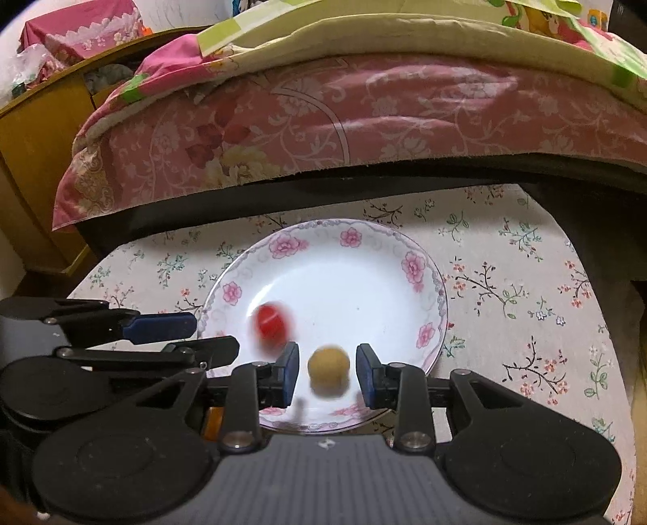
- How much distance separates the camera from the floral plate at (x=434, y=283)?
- Roughly 20.2cm from the viewpoint.
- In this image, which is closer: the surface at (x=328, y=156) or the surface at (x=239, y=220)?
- The surface at (x=328, y=156) is the nearer one.
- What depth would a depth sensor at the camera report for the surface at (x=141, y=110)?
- Roughly 27.6cm.
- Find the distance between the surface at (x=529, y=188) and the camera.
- The surface at (x=529, y=188) sits about 24.7cm away.
